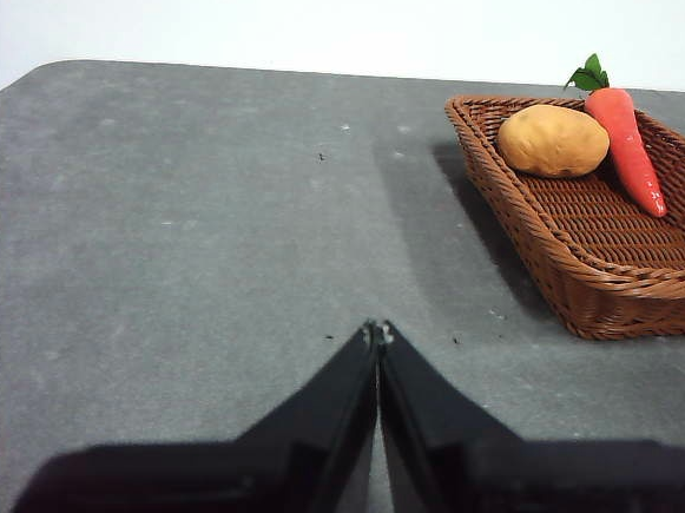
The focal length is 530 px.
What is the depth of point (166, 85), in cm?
62.7
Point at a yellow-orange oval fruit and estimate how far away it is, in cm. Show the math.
Pixel: (546, 140)
Edges: (500, 128), (605, 155)
Size in pixels = sqrt((605 - 500)^2 + (155 - 128)^2) = 108 px
Actual size ≈ 9.1 cm
Depth = focal length * actual size / size in pixels = 530 * 9.1 / 108 = 44.7 cm
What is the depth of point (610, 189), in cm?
46.9
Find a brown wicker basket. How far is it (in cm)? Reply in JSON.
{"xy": [621, 271], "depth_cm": 26.5}
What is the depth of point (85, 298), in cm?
30.5
